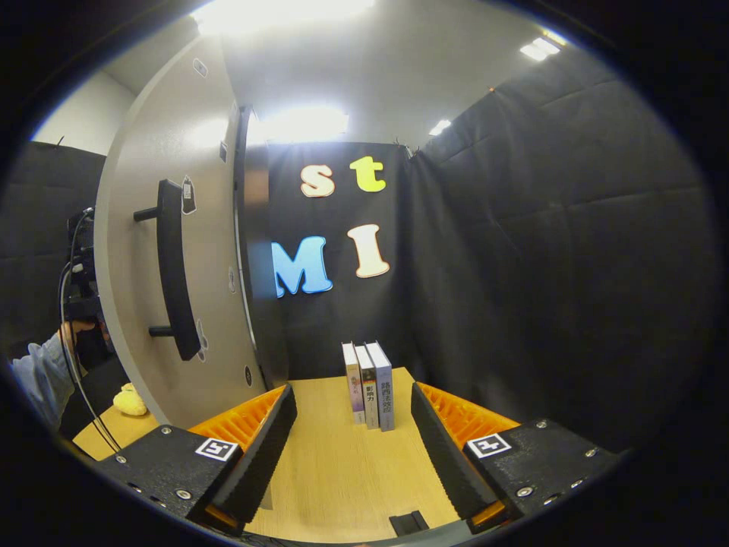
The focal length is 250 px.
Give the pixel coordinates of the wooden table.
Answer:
(335, 472)

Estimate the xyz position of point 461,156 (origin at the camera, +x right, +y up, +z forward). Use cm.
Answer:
(44.0, 59.6, 91.9)

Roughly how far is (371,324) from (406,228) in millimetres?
581

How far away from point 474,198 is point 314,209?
0.764 meters

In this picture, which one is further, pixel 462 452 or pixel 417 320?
pixel 417 320

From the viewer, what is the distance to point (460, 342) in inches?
35.93

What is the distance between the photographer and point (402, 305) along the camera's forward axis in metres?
1.167

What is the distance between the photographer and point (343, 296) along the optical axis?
3.741 ft

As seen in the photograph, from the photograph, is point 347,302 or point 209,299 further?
point 347,302

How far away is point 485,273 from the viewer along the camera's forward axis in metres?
0.846

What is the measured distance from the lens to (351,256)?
1179 mm

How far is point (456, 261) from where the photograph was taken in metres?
0.985

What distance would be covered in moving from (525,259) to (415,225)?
620mm

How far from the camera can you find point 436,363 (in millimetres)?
998

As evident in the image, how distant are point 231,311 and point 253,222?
0.238 meters

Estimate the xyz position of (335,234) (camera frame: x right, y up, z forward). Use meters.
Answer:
(-0.143, 0.220, 1.189)

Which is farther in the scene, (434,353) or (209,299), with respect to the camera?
(434,353)

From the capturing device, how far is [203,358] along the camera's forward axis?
0.704 feet
